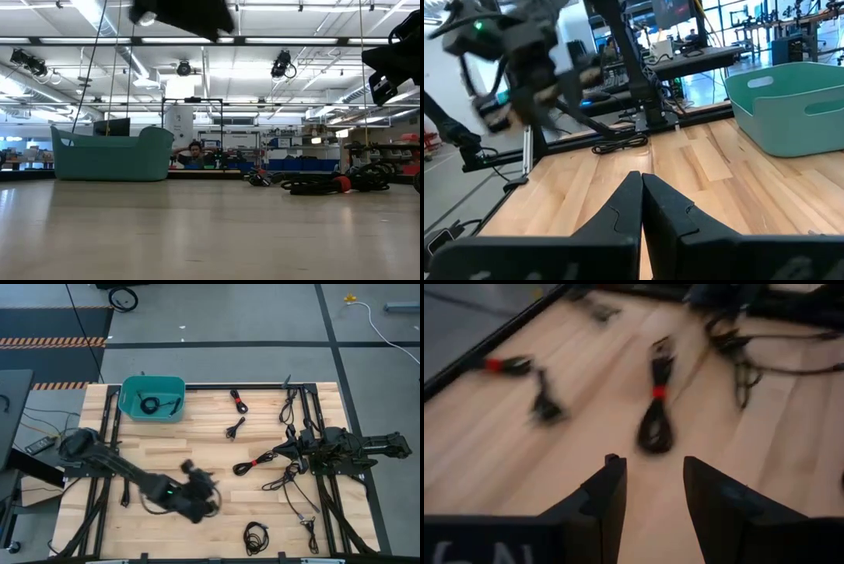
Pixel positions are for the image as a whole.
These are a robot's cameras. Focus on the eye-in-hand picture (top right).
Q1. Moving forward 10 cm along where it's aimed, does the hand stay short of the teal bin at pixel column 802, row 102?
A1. Yes.

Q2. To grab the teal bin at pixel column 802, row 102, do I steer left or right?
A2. Right!

